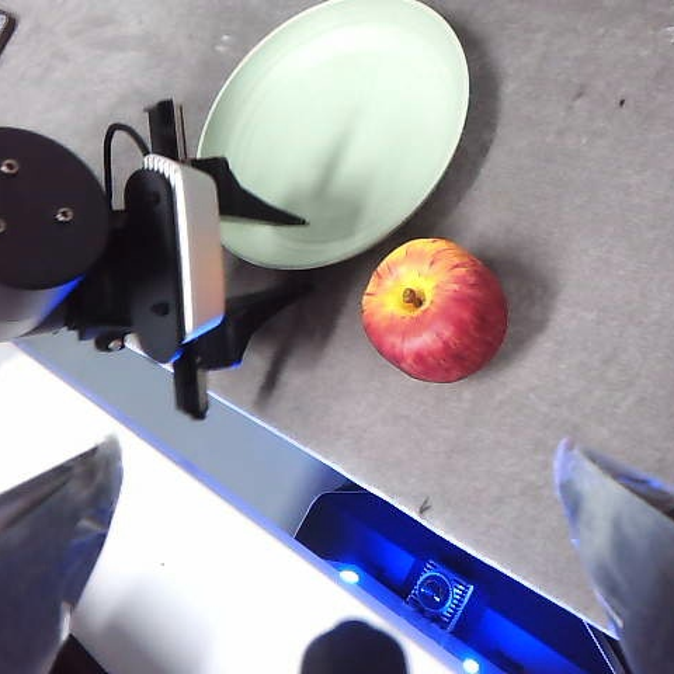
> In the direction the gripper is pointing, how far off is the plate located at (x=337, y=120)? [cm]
35.1 centimetres
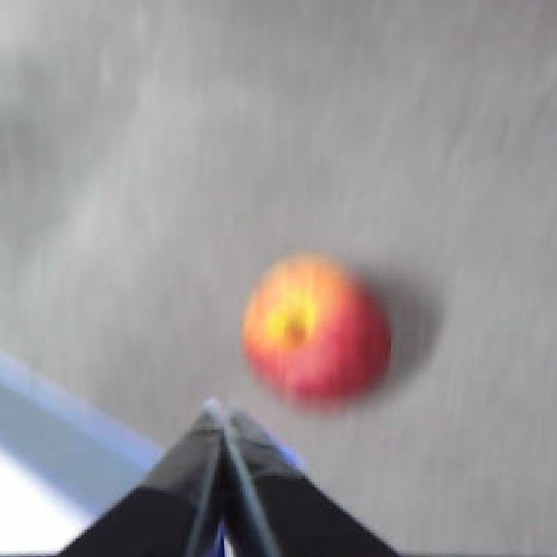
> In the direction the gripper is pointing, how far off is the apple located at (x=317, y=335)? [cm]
16.9 centimetres
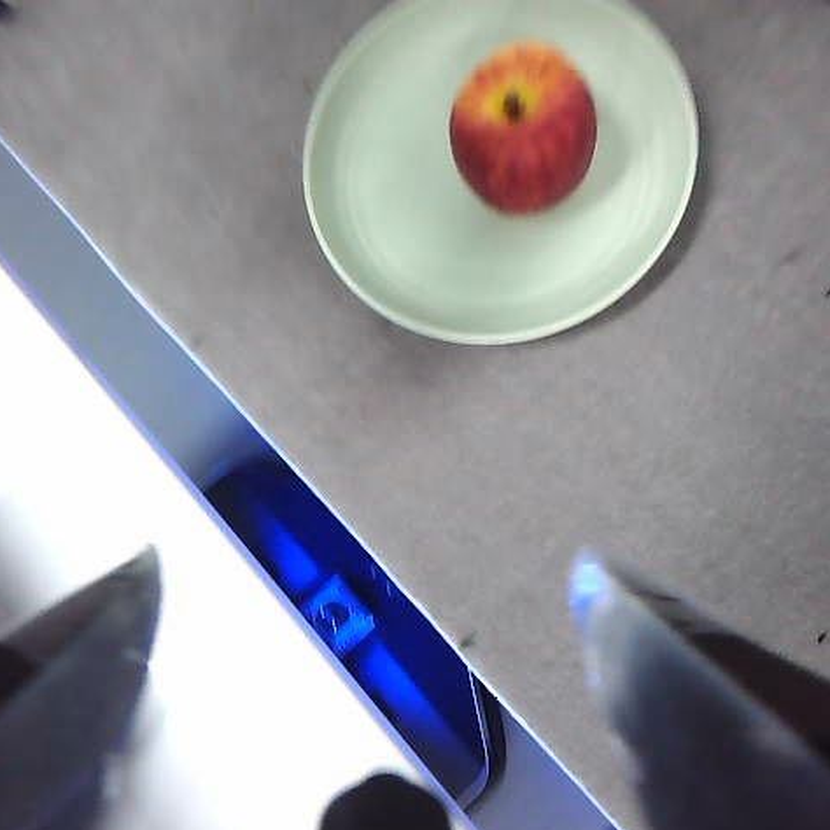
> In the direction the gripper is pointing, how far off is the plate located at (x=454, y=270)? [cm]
31.1 centimetres
